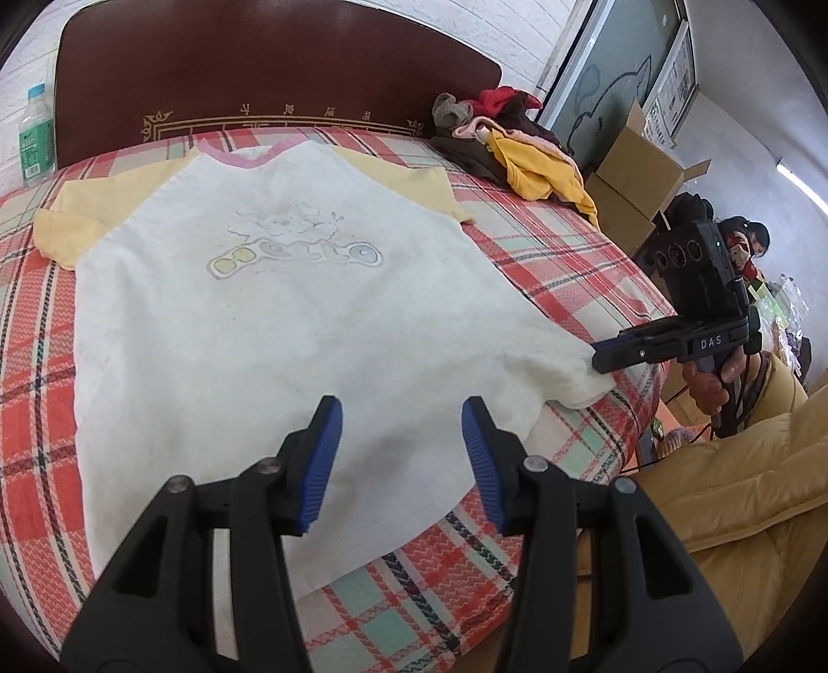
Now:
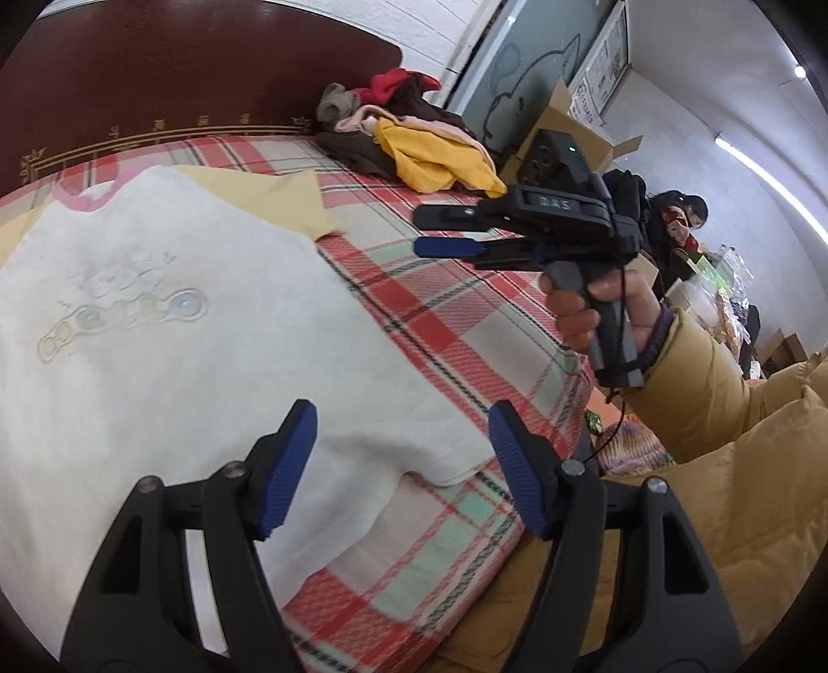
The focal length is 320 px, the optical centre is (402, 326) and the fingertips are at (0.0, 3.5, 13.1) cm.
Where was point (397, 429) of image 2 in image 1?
[549, 358]
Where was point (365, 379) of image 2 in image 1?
[519, 323]
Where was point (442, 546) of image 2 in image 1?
[572, 463]
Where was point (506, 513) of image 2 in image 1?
[611, 448]
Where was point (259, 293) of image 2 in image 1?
[425, 256]
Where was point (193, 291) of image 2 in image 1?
[368, 245]
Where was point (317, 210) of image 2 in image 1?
[452, 201]
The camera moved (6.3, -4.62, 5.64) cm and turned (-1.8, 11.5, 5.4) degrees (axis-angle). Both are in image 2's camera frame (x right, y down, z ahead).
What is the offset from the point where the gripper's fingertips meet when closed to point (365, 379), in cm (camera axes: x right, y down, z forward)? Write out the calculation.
Match in image 1: (519, 323)
Lens distortion: small
Without the rotation = (519, 323) rotated by (1.8, -11.5, -5.4) degrees = (449, 306)
Parallax in x = 449 - 365 = 84 px
Pixels from centre = 449 - 402 = 47 px
Depth = (focal length * move right - pixels from centre * move ahead) / parallax = (320 * 6.3 - 47 * 5.64) / 84 = (2016 - 265.08) / 84 = 1750.92 / 84 = 20.8 cm
Right of the camera = (x - centre x) * depth / focal length = (365 - 402) * 20.8 / 320 = -2.4 cm
Down from the camera = (y - centre y) * depth / focal length = (379 - 326) * 20.8 / 320 = 3.4 cm
From the fingertips = (right, down, depth) - fingertips = (-2.4, 3.4, 20.8) - (0.0, 3.5, 13.1) = (-2.4, -0.1, 7.7) cm
Would the fingertips close on that exact spot? no
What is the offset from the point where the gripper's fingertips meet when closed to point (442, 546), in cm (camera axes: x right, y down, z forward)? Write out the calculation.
Match in image 1: (572, 463)
Lens distortion: too large to triangulate
Estimated depth ≈ 14.8 cm
Right of the camera ≈ 2.3 cm
Down from the camera ≈ 12.4 cm
From the fingertips = (right, down, depth) - fingertips = (2.3, 12.4, 14.8) - (0.0, 3.5, 13.1) = (2.3, 8.9, 1.7) cm
Would the fingertips close on that exact spot? no
